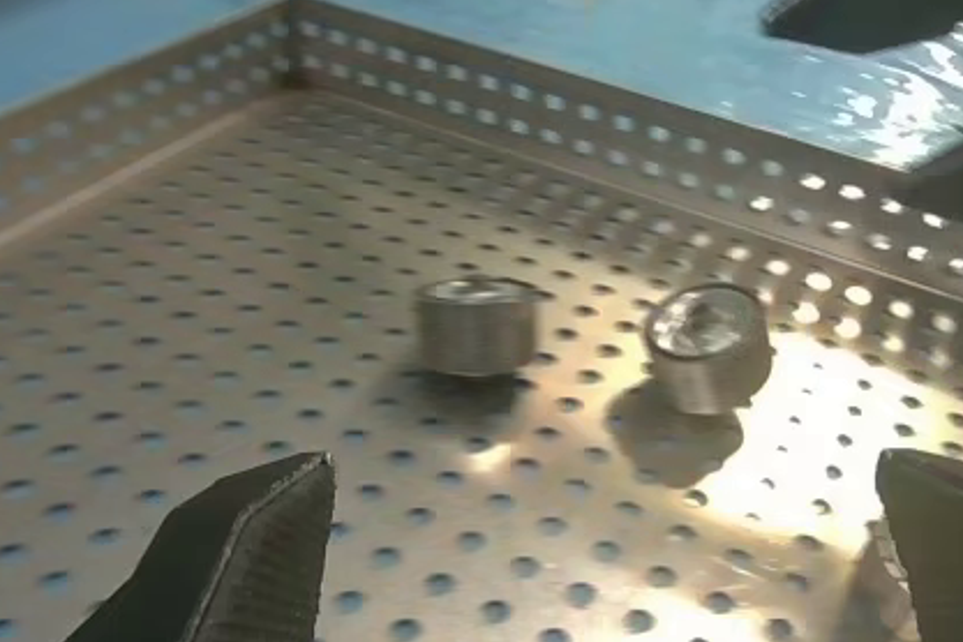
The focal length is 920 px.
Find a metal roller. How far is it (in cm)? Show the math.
Pixel: (707, 345)
Edge pixels: (697, 288), (722, 412)
Size in the image = sqrt((722 - 697)^2 + (412 - 288)^2) = 126 px
True size ≈ 3.7 cm
Depth = focal length * true size / size in the image = 920 * 3.7 / 126 = 27.0 cm
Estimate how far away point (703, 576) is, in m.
0.220
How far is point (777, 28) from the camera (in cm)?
22.4
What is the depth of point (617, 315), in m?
0.297
